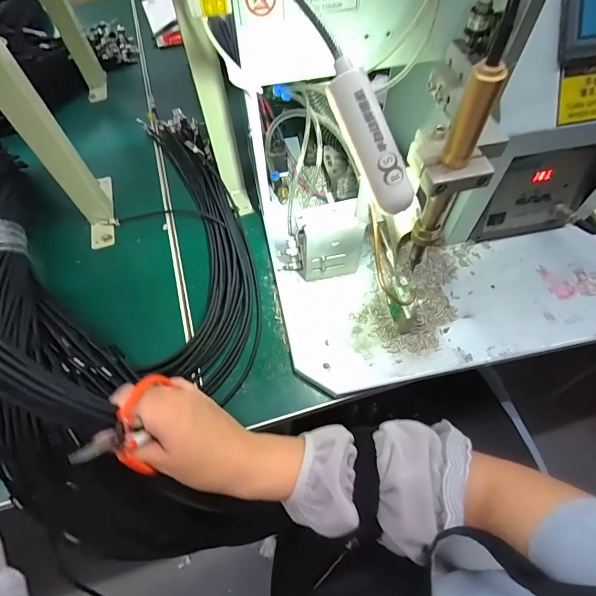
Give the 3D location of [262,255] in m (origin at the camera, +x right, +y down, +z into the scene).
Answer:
(-0.044, -0.052, 0.467)

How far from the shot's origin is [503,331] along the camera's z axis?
395 mm

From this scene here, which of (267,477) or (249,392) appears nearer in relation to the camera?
(267,477)

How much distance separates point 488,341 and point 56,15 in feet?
2.510

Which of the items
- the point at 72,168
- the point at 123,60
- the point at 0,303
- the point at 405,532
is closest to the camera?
the point at 405,532

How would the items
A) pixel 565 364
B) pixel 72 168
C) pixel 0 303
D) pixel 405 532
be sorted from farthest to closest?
pixel 565 364
pixel 72 168
pixel 0 303
pixel 405 532

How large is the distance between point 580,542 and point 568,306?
0.268 meters

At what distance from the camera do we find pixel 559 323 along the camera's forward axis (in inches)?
15.84

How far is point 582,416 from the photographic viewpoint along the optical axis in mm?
948

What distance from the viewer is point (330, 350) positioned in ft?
1.282

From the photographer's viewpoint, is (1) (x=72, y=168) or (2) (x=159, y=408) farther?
(1) (x=72, y=168)

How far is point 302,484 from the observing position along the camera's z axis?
282 mm

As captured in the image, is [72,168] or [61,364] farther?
[72,168]

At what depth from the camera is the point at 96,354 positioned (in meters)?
0.378

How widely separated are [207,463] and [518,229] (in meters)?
0.430

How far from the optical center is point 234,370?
0.396 meters

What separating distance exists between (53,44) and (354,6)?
1.976 feet

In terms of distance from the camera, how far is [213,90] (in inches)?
15.74

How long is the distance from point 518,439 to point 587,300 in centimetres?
24.5

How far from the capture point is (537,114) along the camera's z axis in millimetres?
347

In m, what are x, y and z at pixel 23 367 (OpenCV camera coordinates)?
(-0.186, 0.047, 0.255)

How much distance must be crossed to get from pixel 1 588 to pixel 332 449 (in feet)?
0.678

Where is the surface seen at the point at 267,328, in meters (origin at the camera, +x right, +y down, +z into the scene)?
(-0.034, 0.034, 0.421)
